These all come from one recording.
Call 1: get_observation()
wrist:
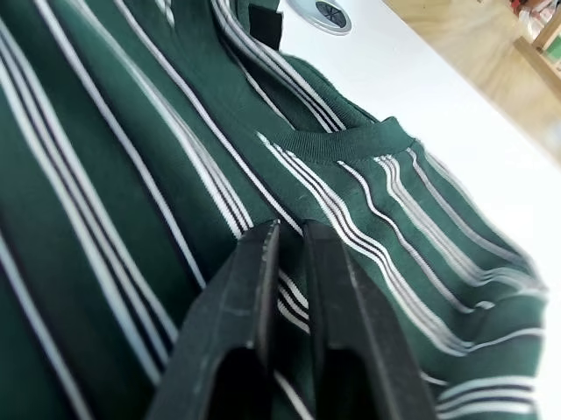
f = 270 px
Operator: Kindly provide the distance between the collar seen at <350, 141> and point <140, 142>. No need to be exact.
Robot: roughly 10 cm
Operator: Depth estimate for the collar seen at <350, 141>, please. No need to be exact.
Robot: roughly 14 cm
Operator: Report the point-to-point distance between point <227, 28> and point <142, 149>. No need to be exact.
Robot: roughly 10 cm
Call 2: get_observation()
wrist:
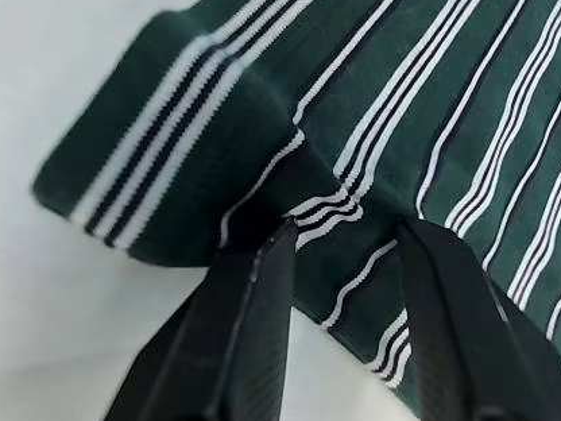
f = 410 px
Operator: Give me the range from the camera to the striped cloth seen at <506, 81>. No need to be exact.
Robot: roughly 13 cm
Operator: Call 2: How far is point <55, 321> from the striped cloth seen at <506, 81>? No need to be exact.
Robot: roughly 14 cm
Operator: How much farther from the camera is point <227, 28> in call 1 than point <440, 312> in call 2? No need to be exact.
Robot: 8 cm
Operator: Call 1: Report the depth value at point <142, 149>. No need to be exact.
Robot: roughly 9 cm
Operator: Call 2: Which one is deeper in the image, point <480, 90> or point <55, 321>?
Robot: point <480, 90>
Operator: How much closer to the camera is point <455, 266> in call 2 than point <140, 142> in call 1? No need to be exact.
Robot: 2 cm
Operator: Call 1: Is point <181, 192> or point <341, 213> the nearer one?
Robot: point <181, 192>
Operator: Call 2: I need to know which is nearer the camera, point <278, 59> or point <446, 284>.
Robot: point <446, 284>
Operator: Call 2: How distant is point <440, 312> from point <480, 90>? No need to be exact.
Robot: roughly 9 cm
